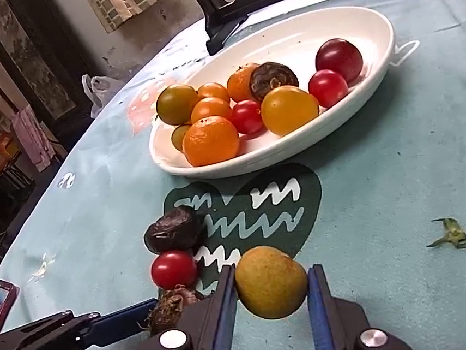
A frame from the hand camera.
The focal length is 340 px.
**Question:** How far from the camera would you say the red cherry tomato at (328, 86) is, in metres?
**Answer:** That's 0.237 metres.

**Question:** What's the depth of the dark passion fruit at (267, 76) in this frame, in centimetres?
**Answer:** 27.9 centimetres from the camera.

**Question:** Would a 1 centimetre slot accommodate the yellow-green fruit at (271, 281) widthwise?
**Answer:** no

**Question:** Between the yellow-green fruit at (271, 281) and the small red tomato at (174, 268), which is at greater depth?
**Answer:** The small red tomato lies farther out.

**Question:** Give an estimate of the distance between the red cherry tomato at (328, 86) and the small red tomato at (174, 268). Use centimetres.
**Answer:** I'd say 16.7 centimetres.

